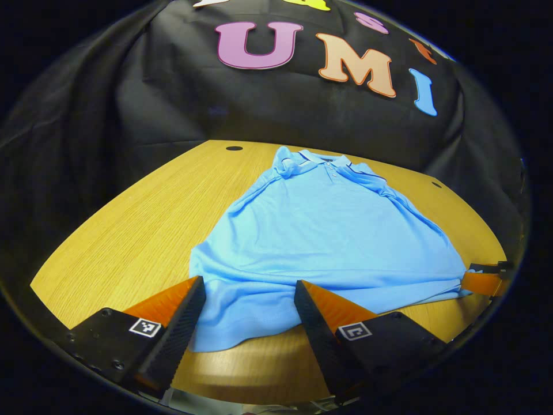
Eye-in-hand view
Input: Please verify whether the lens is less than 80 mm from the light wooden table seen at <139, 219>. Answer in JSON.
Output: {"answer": false}
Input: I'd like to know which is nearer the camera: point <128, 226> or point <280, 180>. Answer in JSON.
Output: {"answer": "point <128, 226>"}
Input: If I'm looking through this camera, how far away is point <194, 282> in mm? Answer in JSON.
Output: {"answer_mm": 121}
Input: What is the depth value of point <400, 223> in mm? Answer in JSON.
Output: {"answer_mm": 263}
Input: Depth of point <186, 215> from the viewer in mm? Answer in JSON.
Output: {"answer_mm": 227}
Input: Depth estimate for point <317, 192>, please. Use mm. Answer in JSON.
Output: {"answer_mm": 331}
